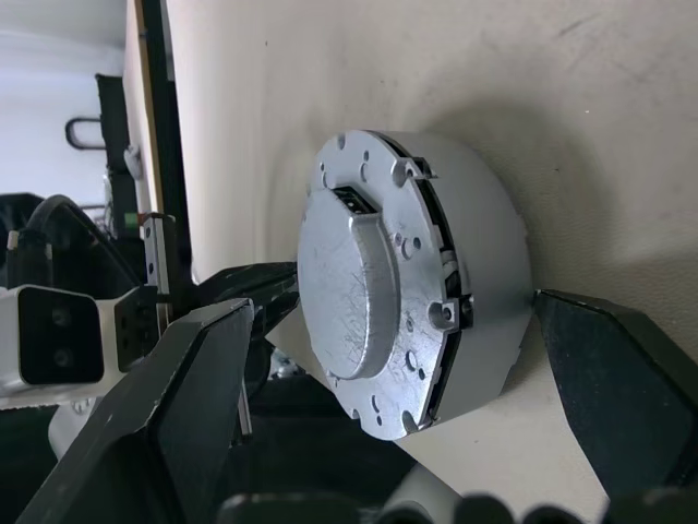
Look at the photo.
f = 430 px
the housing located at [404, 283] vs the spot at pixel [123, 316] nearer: the housing located at [404, 283]
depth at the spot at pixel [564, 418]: 10.6 cm
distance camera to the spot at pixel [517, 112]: 10.7 cm
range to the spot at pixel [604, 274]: 9.5 cm
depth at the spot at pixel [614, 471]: 7.5 cm
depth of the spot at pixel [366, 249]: 10.2 cm
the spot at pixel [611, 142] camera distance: 8.8 cm
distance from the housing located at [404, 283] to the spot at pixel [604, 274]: 4.5 cm
